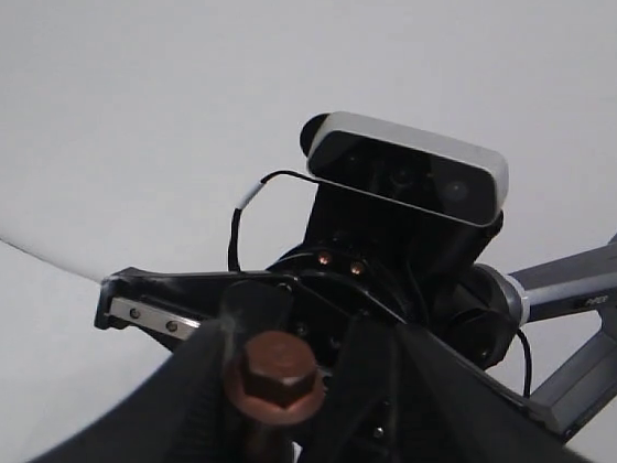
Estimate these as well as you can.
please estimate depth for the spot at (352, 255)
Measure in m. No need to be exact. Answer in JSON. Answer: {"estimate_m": 0.21}
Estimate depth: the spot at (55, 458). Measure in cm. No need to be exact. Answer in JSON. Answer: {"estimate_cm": 7}
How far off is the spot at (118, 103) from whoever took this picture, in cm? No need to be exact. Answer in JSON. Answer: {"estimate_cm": 61}
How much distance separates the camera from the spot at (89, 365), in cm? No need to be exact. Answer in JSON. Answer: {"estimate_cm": 61}
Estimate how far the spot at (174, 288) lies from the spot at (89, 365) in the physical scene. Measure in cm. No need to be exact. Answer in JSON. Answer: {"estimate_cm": 47}
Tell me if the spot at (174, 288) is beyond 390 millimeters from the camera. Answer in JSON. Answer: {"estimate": false}
